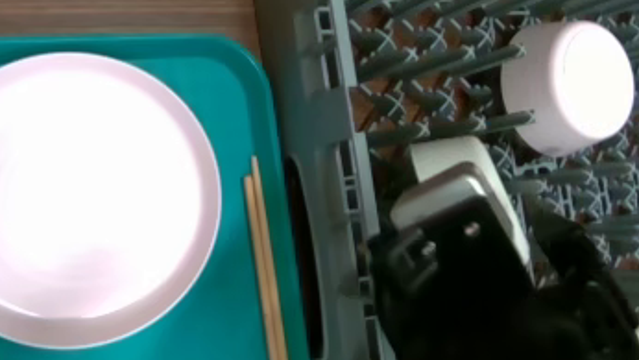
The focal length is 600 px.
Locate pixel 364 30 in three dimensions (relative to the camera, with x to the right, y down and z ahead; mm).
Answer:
(35, -120, 480)

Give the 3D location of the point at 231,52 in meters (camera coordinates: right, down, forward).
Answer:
(-0.065, -0.094, 0.437)

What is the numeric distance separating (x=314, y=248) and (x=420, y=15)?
0.231 m

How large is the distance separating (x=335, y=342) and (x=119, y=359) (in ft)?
0.482

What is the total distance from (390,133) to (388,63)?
5.8 centimetres

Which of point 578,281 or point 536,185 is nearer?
point 578,281

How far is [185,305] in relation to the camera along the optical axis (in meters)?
0.417

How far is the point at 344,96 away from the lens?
1.248 ft

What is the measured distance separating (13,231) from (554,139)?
1.354 feet

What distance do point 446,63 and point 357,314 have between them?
0.205 m

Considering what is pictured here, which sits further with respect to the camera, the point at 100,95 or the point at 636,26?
the point at 636,26

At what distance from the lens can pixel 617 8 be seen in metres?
0.631

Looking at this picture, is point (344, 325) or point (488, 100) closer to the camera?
point (344, 325)

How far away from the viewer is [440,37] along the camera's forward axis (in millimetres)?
504

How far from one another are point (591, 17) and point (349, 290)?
414 mm

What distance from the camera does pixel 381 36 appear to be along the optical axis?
475 millimetres

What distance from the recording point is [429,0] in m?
0.485

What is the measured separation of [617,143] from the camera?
605 millimetres

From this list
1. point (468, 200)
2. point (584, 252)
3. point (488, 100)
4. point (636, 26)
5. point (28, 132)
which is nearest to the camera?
point (468, 200)

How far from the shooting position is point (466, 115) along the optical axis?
0.529 meters

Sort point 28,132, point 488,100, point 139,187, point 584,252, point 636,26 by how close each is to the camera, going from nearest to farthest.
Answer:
point 584,252 → point 28,132 → point 139,187 → point 488,100 → point 636,26

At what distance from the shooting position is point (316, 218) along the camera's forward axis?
0.425 meters

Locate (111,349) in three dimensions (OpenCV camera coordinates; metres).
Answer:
(-0.138, 0.112, 0.393)
